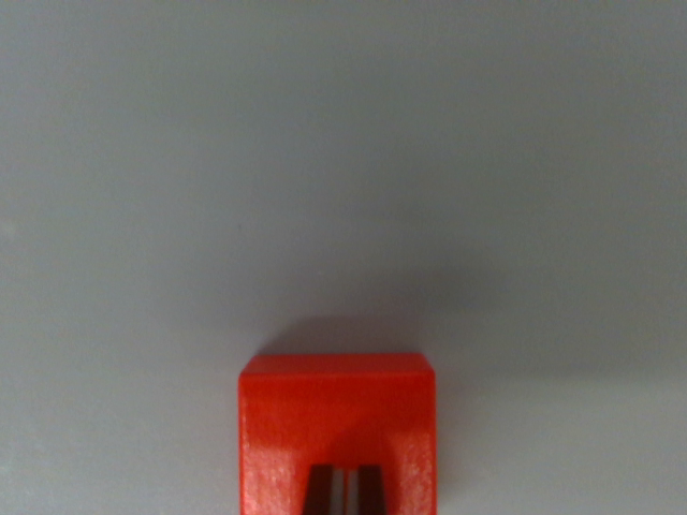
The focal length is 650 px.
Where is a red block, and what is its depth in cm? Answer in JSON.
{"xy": [349, 412], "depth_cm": 14.5}
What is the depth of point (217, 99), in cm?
16.0
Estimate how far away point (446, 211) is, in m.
0.164
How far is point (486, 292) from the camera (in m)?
0.166
